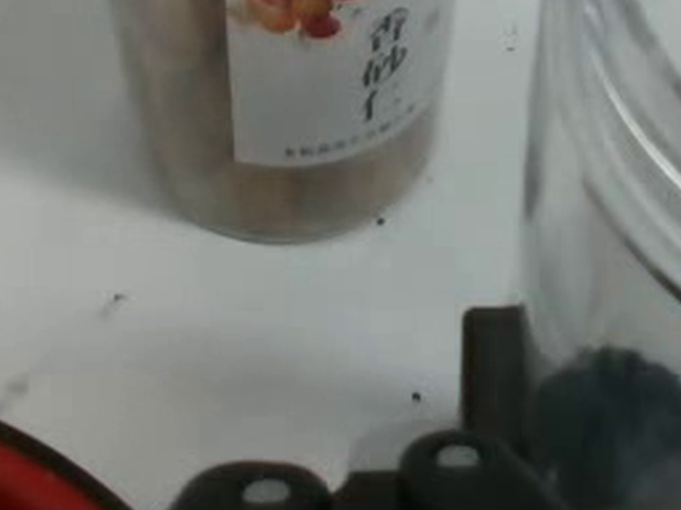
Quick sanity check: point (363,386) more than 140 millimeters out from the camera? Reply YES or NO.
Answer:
YES.
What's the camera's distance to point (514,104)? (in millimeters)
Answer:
343 millimeters.
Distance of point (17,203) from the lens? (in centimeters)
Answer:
33 centimeters.
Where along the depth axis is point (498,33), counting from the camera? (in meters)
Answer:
0.35 meters.
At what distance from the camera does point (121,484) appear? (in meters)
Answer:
0.30 meters.
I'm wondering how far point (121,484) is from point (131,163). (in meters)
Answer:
0.07 meters.
